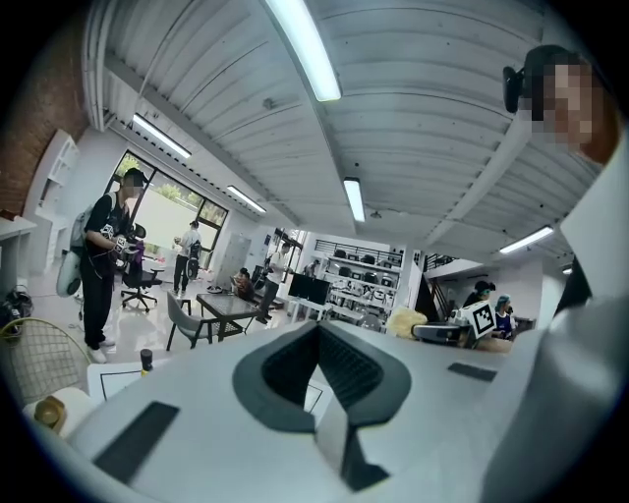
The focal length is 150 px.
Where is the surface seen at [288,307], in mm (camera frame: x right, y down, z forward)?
(-772, 1663, 4109)

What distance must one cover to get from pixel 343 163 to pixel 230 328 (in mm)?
2705

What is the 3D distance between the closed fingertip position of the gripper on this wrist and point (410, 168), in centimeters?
223.6

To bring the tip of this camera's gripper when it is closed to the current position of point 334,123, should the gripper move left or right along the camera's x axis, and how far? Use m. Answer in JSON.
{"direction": "right", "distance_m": 0.206}

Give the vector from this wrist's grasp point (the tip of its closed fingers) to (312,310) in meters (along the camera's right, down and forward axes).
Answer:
(-0.081, 1.381, 3.274)

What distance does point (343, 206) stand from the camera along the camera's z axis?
3186 millimetres

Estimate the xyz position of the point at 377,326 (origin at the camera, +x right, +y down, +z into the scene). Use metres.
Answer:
(1.273, 1.545, 2.694)

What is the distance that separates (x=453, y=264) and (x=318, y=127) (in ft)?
24.579

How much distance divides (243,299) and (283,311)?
46.80 inches

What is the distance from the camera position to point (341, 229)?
4414 millimetres

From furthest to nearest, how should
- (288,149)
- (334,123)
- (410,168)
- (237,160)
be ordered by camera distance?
(237,160) → (288,149) → (410,168) → (334,123)

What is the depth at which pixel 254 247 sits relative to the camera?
5.381 metres

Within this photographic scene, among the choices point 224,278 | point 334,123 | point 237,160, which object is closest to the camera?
point 334,123

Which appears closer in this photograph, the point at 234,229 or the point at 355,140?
the point at 355,140

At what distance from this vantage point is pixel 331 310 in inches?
126.17

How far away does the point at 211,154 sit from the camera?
1920mm

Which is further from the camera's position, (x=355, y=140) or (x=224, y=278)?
(x=224, y=278)

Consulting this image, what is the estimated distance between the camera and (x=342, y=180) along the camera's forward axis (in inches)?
79.69

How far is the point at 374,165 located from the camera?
70.03 inches

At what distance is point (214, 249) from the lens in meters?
4.315

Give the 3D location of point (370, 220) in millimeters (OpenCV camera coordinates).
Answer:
(1362, -752, 3522)

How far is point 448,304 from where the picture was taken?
518.1 cm

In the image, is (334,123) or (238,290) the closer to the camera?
(334,123)

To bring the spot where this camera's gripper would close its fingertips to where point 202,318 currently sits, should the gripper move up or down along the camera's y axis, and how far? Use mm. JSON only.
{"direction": "down", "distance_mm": 592}

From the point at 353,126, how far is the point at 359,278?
10.457 ft

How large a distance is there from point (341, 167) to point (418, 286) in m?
5.274

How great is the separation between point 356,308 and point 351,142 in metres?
4.036
